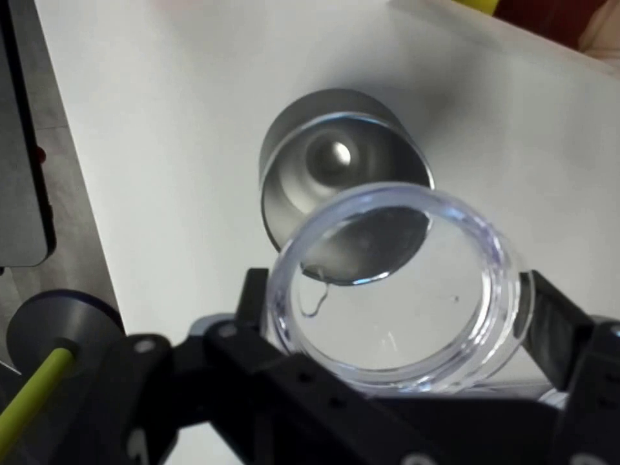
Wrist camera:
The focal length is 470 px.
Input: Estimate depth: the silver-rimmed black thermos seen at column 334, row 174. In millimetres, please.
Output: Maybe 300 millimetres.
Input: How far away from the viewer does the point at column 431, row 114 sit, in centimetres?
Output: Roughly 31 centimetres from the viewpoint.
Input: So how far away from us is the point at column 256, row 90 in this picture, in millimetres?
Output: Maybe 300 millimetres.
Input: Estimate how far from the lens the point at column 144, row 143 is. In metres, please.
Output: 0.31 metres or so.
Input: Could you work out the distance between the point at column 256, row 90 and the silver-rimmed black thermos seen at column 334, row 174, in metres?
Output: Close to 0.07 metres.
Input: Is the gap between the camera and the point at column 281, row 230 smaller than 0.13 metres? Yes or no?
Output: No.
